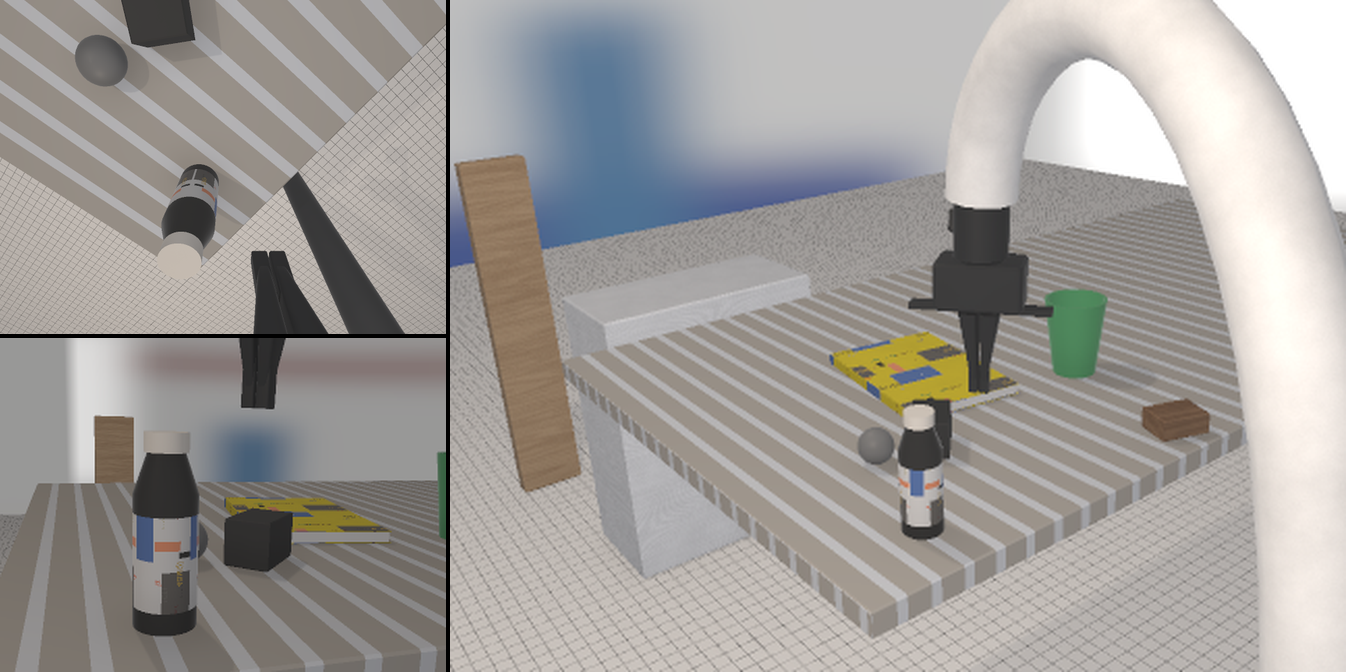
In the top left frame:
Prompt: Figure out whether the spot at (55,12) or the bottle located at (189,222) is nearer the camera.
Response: the bottle located at (189,222)

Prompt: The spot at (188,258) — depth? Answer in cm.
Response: 17.5 cm

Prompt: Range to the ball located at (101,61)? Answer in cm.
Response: 21.5 cm

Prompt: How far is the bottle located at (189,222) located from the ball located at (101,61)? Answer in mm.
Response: 150 mm

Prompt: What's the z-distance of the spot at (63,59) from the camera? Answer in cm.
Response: 25.4 cm

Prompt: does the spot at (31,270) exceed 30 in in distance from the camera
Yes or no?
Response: yes

